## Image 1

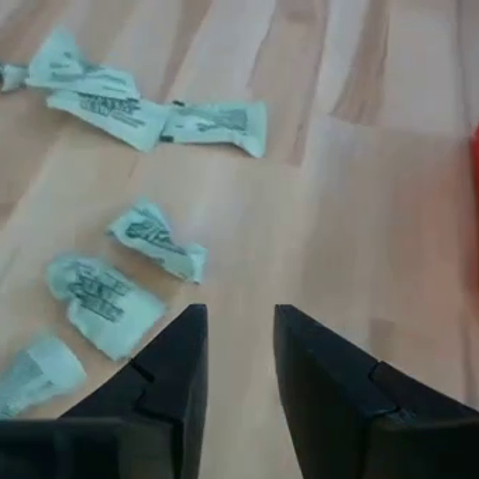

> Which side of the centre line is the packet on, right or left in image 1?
Left.
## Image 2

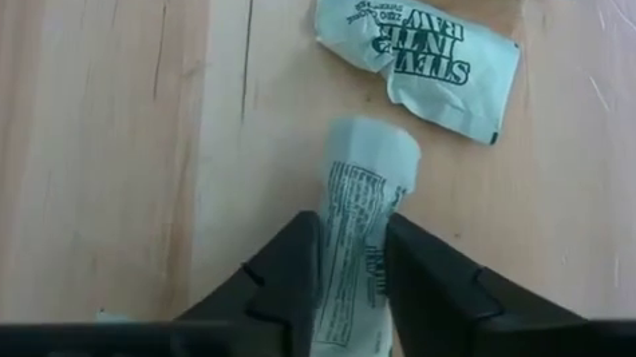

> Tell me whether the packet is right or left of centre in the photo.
Right.
